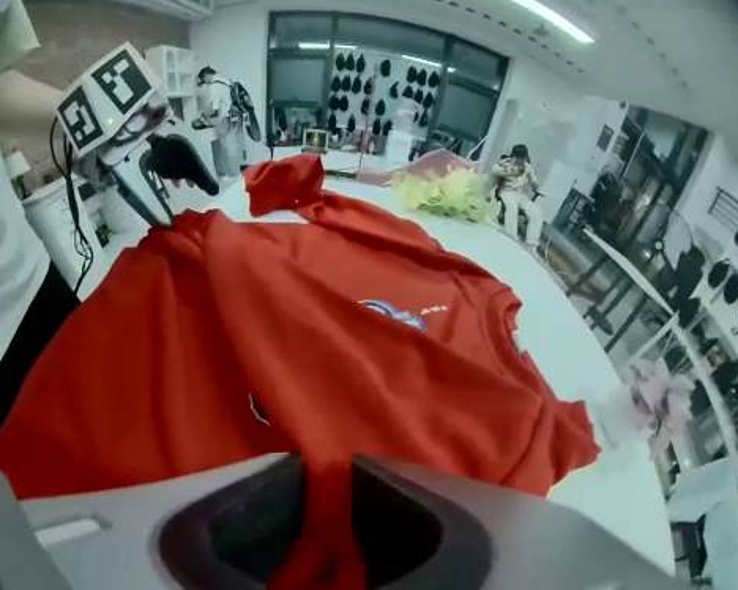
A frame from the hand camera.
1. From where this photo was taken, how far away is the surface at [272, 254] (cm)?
Maybe 21.7 cm.
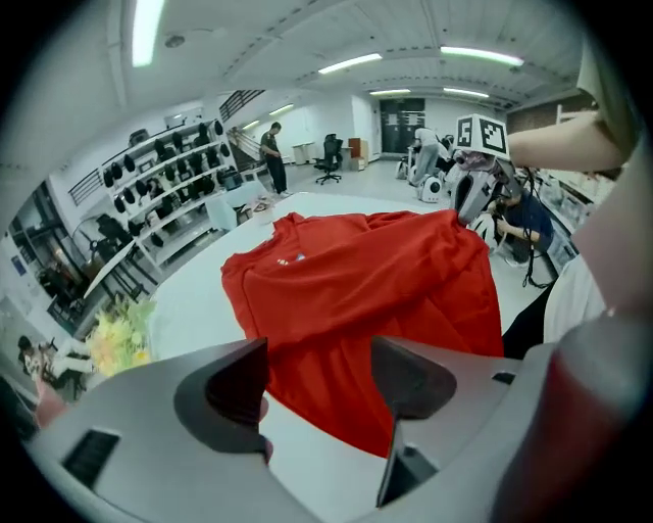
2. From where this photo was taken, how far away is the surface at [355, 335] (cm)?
Maybe 16.2 cm.
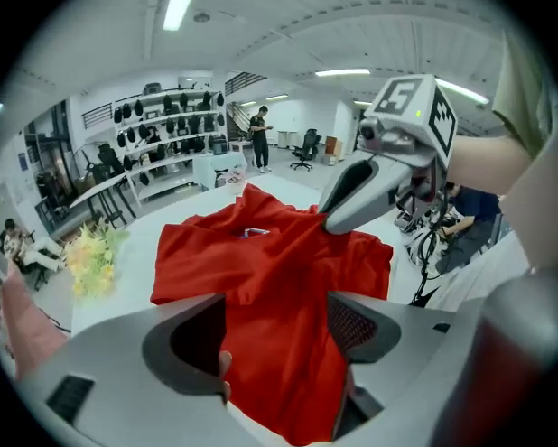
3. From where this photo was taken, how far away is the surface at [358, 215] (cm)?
Maybe 11.7 cm.
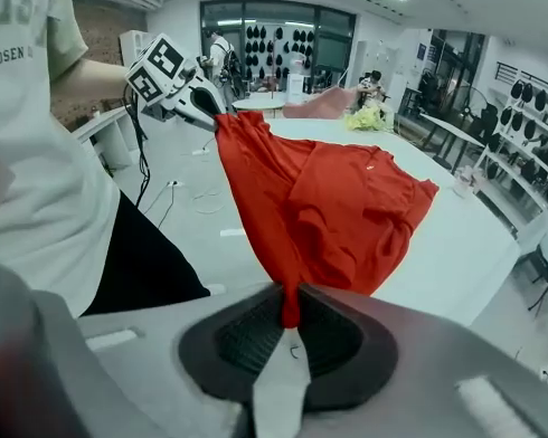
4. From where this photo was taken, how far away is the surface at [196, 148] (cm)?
Maybe 212.2 cm.
